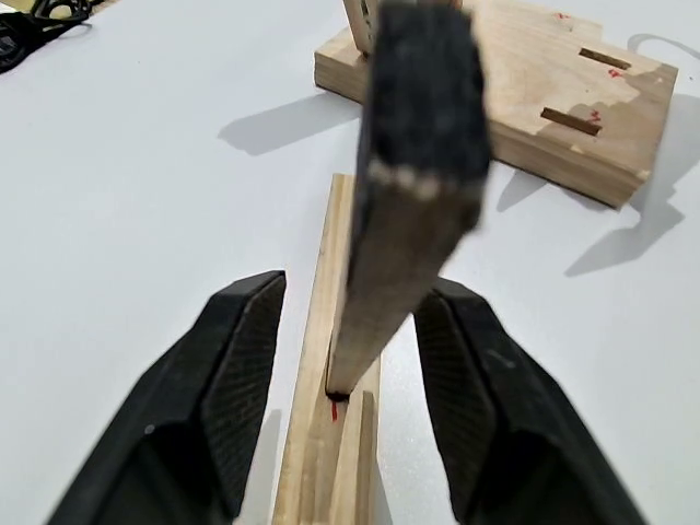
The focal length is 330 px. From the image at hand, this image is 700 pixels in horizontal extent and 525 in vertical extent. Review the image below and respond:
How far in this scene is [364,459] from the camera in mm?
125

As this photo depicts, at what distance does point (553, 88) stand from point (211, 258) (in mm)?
255

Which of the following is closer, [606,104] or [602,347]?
[602,347]

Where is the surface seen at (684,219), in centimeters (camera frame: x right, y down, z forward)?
(21.1, -3.3, 20.6)

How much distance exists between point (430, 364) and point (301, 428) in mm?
72

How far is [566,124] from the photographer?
0.21 metres

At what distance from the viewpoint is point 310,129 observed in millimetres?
249

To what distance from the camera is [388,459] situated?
14.0 cm

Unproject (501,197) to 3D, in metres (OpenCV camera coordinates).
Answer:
(0.100, -0.048, 0.215)

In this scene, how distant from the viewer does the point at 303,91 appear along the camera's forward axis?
0.27m

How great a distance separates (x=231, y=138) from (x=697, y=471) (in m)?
0.32

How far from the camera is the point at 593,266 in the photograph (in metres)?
0.19

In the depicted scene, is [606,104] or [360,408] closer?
[360,408]

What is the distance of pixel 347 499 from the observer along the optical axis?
4.64 inches

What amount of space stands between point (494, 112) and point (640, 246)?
0.12 m

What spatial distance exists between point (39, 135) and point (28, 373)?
0.627ft

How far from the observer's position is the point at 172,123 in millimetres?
251

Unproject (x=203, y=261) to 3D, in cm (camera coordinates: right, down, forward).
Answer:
(-8.3, -0.5, 19.1)

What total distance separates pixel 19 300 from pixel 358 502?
20.2 centimetres

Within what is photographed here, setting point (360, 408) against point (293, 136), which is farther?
point (293, 136)

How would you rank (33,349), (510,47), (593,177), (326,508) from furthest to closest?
(510,47) → (593,177) → (33,349) → (326,508)

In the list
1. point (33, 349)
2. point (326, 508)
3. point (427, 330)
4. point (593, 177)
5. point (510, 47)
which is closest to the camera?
point (427, 330)

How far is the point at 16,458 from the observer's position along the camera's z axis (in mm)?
140
